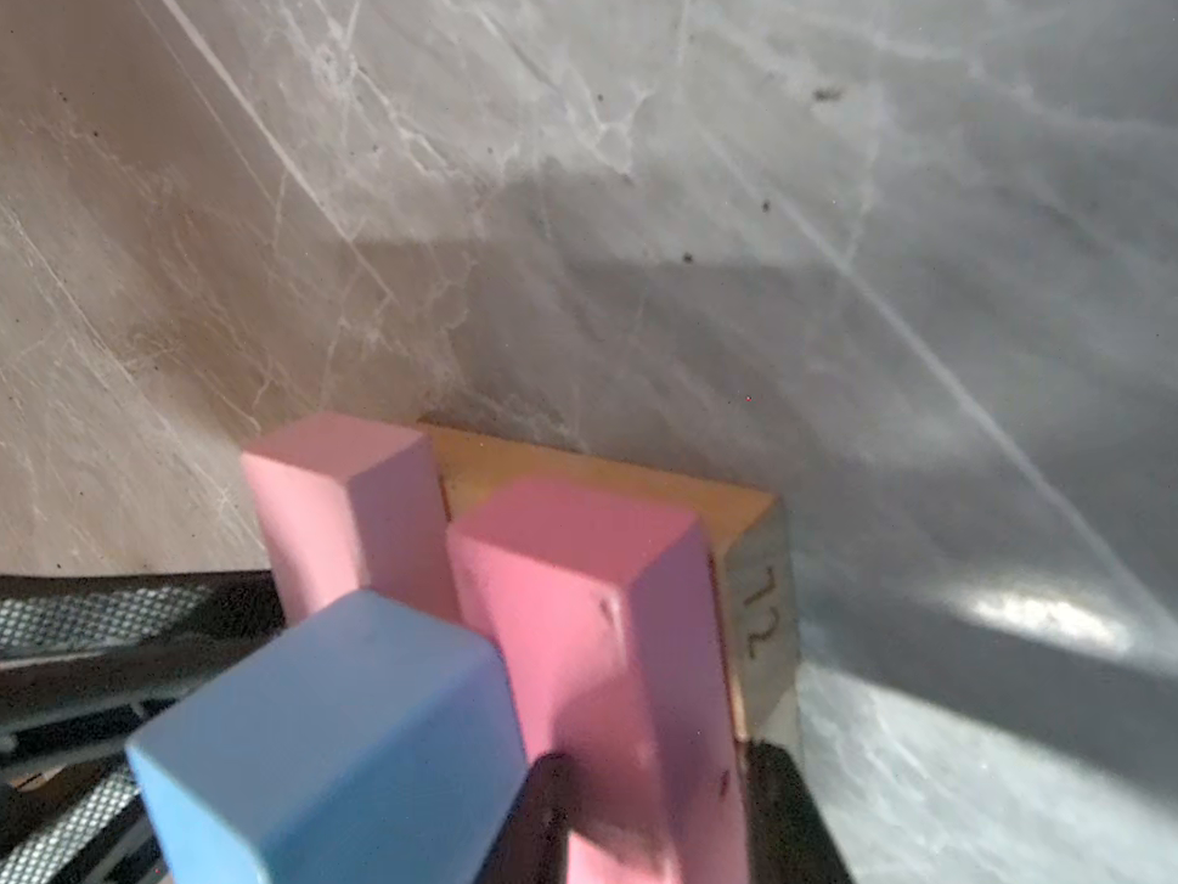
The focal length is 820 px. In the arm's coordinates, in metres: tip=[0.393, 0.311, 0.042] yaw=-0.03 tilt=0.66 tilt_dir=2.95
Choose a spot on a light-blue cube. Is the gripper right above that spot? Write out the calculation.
Light-blue cube: at (336, 773)
Going straight down, the gripper lands at: (653, 792)
Error right in the image ≈ -0.020 m
Error up in the image ≈ 0.012 m
Image right, in the arm's axes = (cos(yaw), sin(yaw)) = (cos(-0.03), sin(-0.03)) = (1.000, -0.030)
Image up, in the arm's axes = (-sin(yaw), cos(yaw)) = (0.030, 1.000)
Move = error right × image right + error up × image up = -0.020 × (1.000, -0.030) + 0.012 × (0.030, 1.000) = (-0.020, 0.013) m
Goal = tip + move = (0.393, 0.311) + (-0.020, 0.013) = (0.373, 0.324) m
Distance to move = √((-0.020)² + 0.013²) = 0.024 m
Lined up (within 0.02 m)? 0.024 ≥ 0.02, so no
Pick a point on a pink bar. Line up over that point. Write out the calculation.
Pink bar: at (343, 474)
Going straight down, the gripper lands at: (653, 792)
Error right in the image ≈ -0.049 m
Error up in the image ≈ 0.024 m
Image right, in the arm's axes = (cos(yaw), sin(yaw)) = (cos(-0.03), sin(-0.03)) = (1.000, -0.030)
Image up, in the arm's axes = (-sin(yaw), cos(yaw)) = (0.030, 1.000)
Move = error right × image right + error up × image up = -0.049 × (1.000, -0.030) + 0.024 × (0.030, 1.000) = (-0.048, 0.025) m
Goal = tip + move = (0.393, 0.311) + (-0.048, 0.025) = (0.345, 0.336) m
Distance to move = √((-0.048)² + 0.025²) = 0.054 m
Lined up to begin with (within 0.02 m)? 0.054 ≥ 0.02, so no
